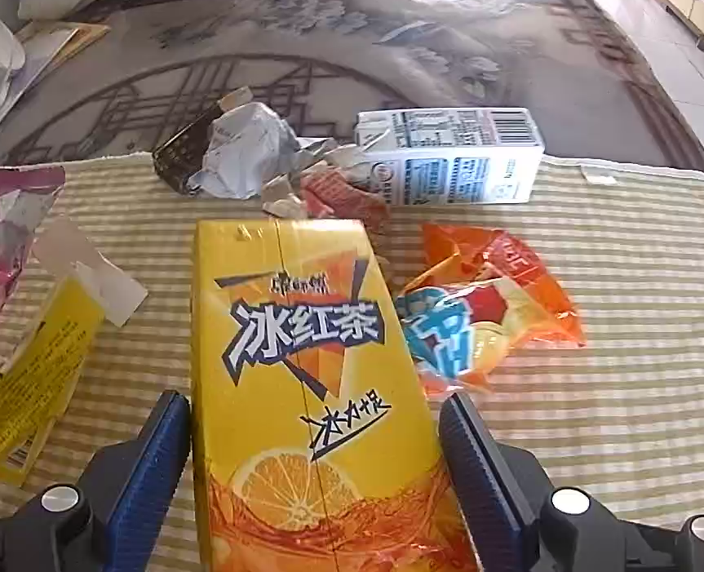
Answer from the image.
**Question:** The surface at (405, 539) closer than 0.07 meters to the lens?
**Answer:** no

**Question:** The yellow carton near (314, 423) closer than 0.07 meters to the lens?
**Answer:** no

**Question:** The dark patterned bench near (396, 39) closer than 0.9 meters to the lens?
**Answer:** yes

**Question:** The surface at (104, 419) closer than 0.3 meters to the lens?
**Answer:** yes

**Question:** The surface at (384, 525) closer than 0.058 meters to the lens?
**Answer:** no

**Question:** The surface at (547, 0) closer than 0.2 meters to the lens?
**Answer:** no

